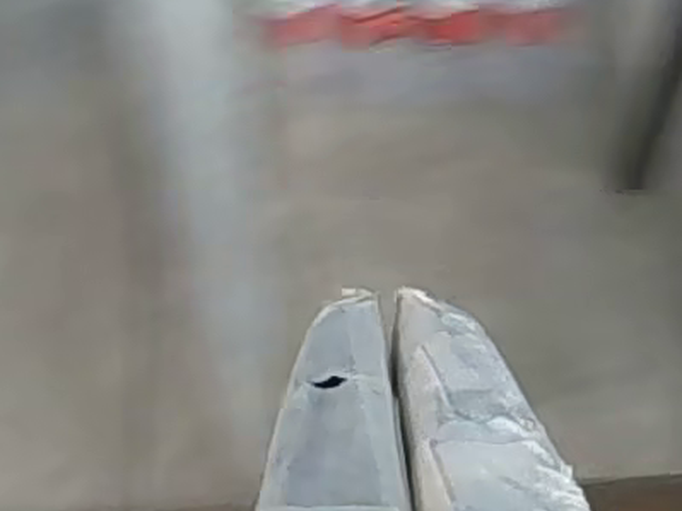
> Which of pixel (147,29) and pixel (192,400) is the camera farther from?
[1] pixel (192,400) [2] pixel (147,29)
[2] pixel (147,29)
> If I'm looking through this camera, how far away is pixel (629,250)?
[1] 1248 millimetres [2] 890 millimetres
[2] 890 millimetres
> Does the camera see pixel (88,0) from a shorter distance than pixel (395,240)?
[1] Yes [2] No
[2] No
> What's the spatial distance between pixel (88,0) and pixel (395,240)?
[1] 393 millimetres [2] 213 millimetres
[1] 393 millimetres
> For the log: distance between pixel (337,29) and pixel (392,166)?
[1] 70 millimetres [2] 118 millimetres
[2] 118 millimetres
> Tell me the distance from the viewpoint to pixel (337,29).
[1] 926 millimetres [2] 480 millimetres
[1] 926 millimetres
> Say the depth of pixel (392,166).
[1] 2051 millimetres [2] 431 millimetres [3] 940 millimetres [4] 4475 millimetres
[3] 940 millimetres
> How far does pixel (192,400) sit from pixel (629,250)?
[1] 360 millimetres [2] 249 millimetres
[1] 360 millimetres
